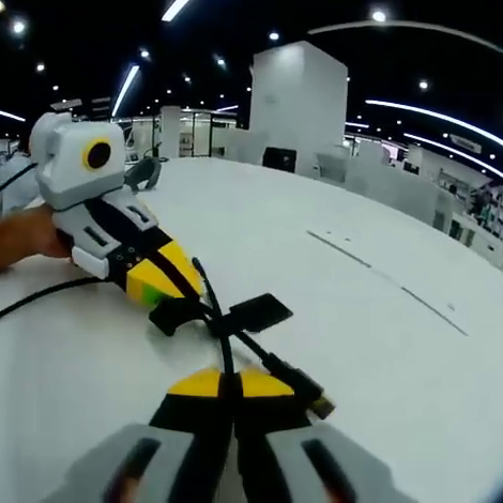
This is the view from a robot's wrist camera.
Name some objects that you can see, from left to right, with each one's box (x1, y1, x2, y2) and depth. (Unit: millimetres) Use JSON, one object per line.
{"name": "white pillar", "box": [159, 106, 181, 158], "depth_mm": 5237}
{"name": "white pillar", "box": [250, 42, 348, 176], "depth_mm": 2088}
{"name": "black monitor", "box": [262, 147, 296, 173], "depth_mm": 2450}

